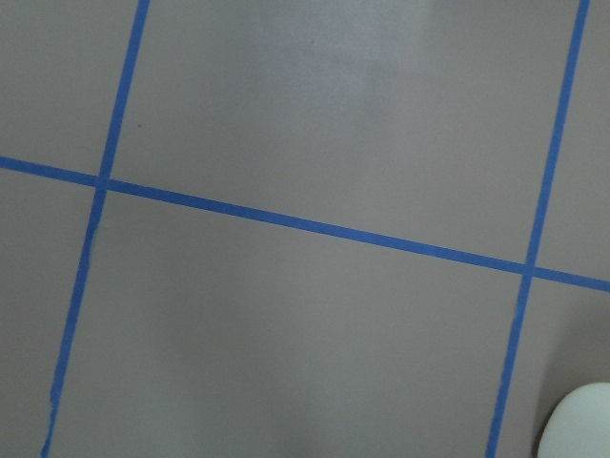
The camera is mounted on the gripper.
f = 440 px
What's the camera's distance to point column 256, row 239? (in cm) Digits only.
40.2
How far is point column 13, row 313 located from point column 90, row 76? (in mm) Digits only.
221
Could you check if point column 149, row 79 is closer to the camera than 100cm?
yes
